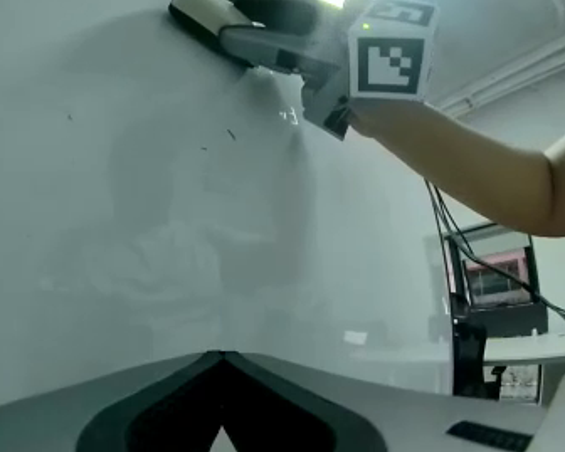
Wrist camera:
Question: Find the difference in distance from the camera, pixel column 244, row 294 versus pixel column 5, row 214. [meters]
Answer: Approximately 0.10 meters

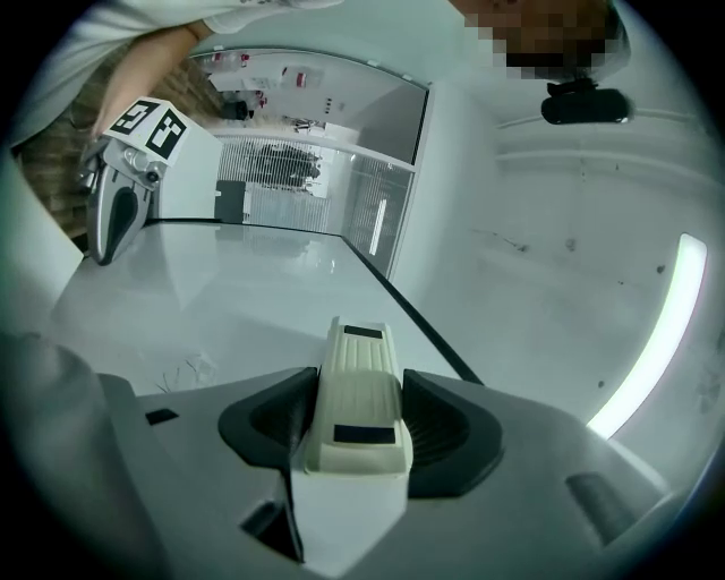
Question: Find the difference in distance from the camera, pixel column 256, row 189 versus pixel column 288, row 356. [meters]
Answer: Approximately 0.96 meters

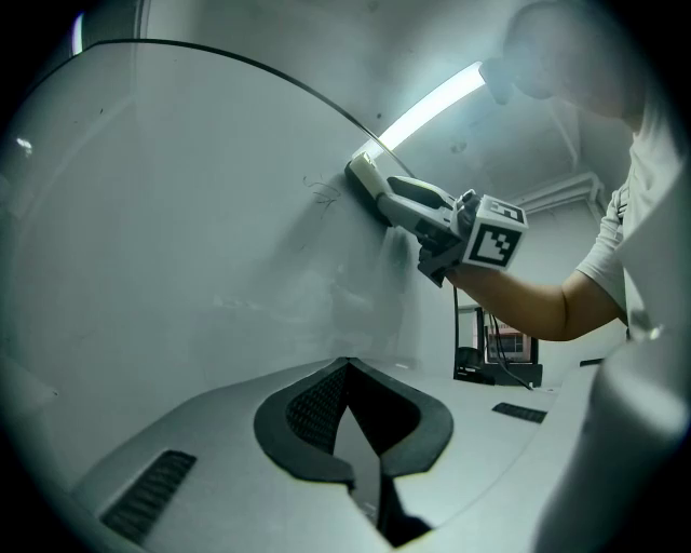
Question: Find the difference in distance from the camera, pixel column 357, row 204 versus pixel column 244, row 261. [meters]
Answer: Approximately 0.10 meters

